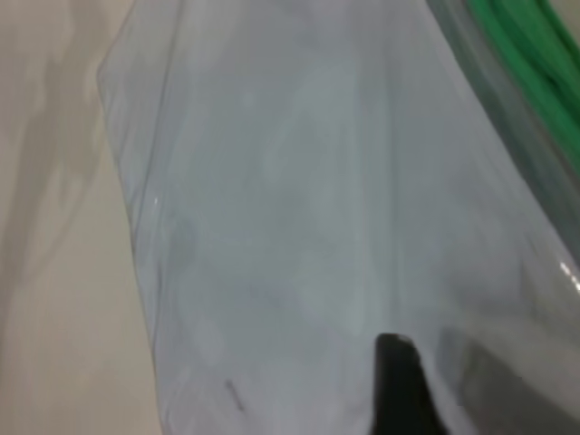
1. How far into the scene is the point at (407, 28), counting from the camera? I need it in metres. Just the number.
0.174
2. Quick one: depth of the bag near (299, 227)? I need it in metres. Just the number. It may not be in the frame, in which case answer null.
0.209
